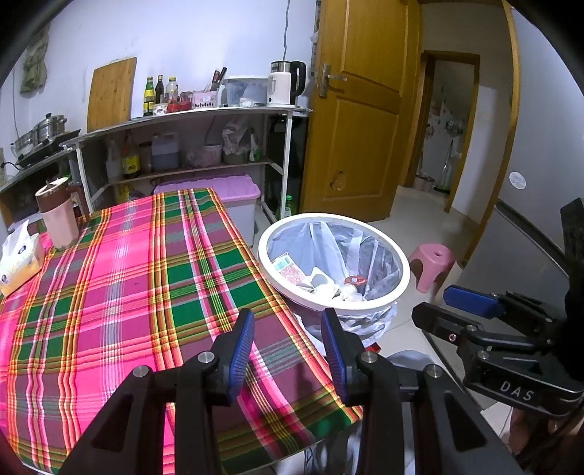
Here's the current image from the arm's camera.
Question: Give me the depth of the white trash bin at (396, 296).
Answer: 26.9 centimetres

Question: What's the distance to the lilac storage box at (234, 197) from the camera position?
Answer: 96.4 centimetres

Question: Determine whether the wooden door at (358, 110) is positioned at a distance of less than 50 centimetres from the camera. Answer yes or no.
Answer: no

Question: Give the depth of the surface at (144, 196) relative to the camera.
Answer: 113.7 centimetres

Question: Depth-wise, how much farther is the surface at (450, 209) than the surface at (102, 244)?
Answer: 174.7 centimetres

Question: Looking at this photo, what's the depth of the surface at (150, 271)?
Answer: 28.1 centimetres

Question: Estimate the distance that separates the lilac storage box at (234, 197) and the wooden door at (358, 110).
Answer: 83.8 centimetres

